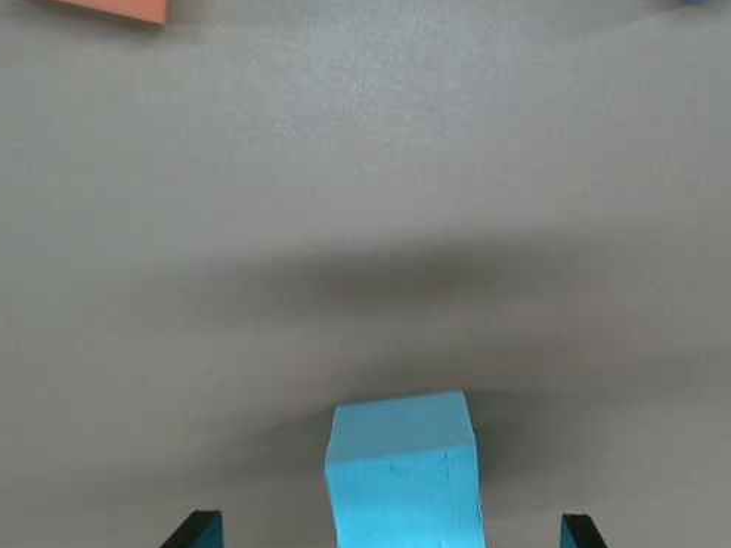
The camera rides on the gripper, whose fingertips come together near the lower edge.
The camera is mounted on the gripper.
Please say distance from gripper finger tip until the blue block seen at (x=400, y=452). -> 59 mm.
